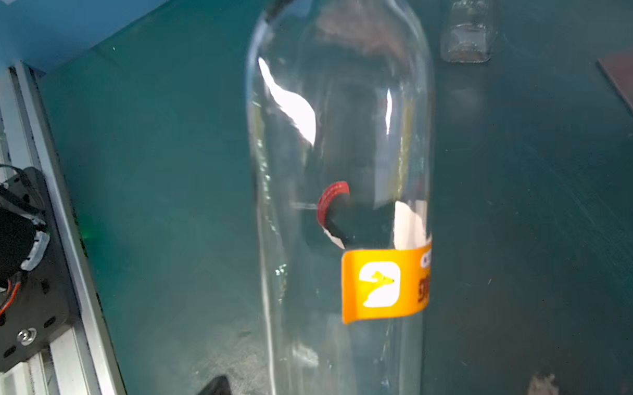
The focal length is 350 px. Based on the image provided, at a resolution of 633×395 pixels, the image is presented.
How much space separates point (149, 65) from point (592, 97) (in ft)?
1.710

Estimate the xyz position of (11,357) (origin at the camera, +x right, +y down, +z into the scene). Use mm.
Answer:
(-250, 125, 339)

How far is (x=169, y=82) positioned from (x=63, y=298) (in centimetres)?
25.3

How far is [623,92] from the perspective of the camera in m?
0.288

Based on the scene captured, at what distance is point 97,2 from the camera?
555 millimetres

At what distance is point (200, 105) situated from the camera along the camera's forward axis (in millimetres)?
438

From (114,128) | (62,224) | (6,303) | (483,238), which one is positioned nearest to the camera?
(483,238)

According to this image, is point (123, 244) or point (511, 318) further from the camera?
point (123, 244)

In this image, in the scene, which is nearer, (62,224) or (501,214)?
(501,214)

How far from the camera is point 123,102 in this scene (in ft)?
1.567

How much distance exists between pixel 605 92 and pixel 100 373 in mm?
504

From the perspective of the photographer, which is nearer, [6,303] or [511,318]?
[511,318]

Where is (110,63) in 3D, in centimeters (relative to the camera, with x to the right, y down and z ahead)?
(-27.1, -16.8, 52.4)

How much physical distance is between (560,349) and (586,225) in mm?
96

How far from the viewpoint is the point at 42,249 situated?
0.378 m

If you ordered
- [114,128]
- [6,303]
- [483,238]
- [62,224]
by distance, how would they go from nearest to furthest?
[483,238] → [6,303] → [62,224] → [114,128]

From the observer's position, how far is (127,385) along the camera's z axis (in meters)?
0.307

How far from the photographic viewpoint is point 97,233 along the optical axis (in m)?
0.391

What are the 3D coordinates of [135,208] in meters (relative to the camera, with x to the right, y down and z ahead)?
(-0.179, 0.010, 0.391)

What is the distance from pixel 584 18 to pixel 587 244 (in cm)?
24.9

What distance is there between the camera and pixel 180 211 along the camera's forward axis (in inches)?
14.70

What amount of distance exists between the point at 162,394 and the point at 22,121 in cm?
39.4

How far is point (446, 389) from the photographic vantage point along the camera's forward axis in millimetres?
233
